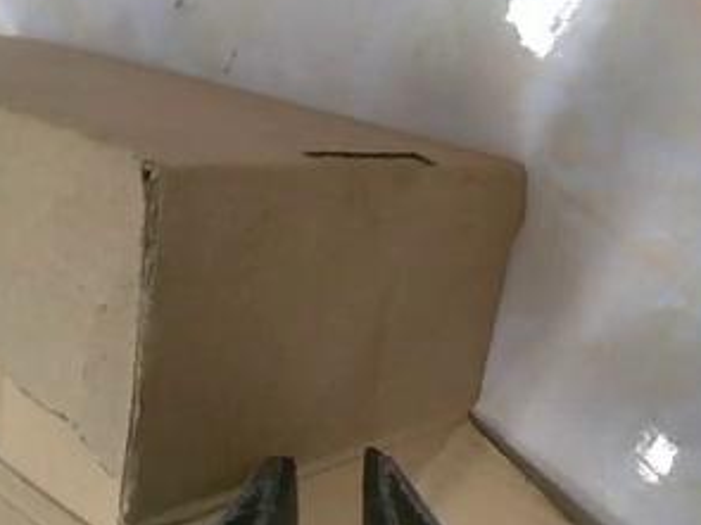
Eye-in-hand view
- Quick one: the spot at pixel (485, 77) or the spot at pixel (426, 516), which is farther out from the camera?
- The spot at pixel (485, 77).
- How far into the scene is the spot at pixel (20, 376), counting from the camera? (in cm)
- Approximately 14.7 cm.
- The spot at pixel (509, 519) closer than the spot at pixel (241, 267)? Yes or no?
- No
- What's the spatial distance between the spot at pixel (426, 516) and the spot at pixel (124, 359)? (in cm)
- The distance is about 4.5 cm.
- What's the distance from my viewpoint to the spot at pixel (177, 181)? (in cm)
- 11.5 cm, roughly.
